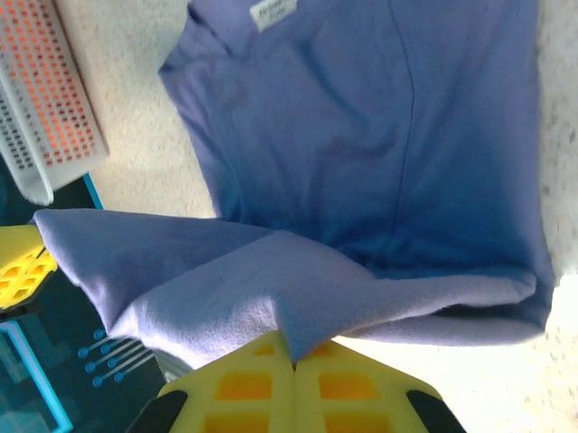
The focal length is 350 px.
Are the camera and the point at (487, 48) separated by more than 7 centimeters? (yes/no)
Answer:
Yes.
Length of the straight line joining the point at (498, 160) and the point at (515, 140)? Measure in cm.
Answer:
1.3 centimeters.
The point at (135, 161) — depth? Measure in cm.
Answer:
50.6 centimeters.
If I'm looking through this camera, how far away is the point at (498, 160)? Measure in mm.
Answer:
189 millimeters.
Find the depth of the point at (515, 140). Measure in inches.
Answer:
7.1 inches.
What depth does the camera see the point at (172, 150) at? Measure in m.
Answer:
0.422 meters.
